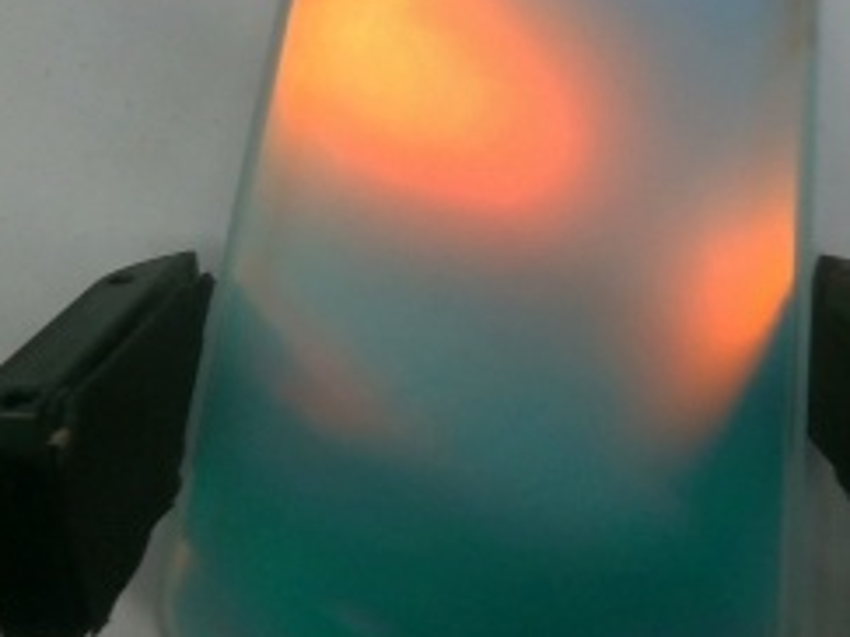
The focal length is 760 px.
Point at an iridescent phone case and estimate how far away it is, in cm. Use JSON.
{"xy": [487, 495], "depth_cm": 8.4}
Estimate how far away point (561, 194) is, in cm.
9.5
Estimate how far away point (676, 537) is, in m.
0.082
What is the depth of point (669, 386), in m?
0.087
